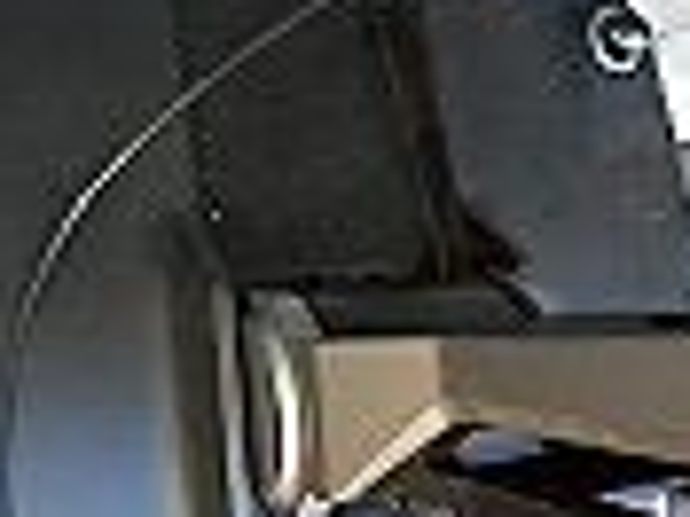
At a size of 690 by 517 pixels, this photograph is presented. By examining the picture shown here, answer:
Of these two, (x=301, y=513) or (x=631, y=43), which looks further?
(x=631, y=43)

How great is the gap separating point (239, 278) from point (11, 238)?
0.472ft

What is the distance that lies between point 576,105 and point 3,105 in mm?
430

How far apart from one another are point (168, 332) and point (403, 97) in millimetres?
275

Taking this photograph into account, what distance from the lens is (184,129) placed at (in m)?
0.438

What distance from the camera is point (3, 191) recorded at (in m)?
0.380

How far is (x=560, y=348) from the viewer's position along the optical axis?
8.42 inches

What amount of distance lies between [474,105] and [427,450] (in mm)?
332

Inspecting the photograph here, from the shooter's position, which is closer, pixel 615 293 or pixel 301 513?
pixel 301 513

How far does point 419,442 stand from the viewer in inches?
11.00

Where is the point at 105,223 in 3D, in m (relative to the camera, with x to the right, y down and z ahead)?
(-0.141, -0.021, 0.403)

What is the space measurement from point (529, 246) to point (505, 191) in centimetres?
4.4

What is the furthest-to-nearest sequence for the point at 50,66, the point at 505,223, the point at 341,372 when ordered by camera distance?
the point at 505,223 > the point at 50,66 > the point at 341,372

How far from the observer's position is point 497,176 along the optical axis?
1.781 ft

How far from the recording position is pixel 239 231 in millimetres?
466

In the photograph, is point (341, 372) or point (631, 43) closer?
point (341, 372)

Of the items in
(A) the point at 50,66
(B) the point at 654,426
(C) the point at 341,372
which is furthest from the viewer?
(A) the point at 50,66

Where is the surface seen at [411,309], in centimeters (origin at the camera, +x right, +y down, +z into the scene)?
(3.5, 2.8, 38.5)

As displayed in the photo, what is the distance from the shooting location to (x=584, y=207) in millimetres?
573

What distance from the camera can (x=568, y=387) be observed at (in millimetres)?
212

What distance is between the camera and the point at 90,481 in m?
0.365

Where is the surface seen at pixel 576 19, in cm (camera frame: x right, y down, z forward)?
(18.6, -19.5, 61.4)

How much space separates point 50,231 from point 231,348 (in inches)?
4.92
